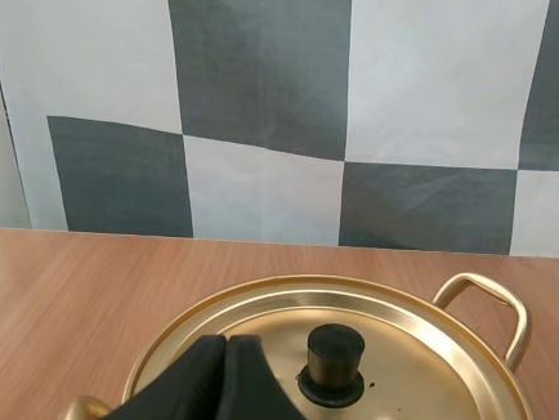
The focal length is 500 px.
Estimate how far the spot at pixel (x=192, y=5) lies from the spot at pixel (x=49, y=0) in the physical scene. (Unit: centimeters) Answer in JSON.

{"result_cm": 13.6}

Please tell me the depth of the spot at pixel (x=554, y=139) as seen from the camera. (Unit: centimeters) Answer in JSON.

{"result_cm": 43.2}

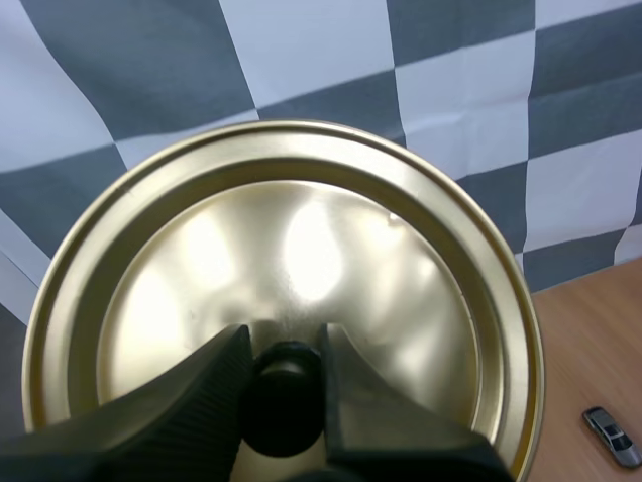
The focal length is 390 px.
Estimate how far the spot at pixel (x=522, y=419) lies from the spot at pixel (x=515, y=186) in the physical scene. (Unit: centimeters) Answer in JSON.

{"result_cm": 44.8}

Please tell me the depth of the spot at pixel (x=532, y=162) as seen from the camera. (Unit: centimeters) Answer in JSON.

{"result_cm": 50.0}

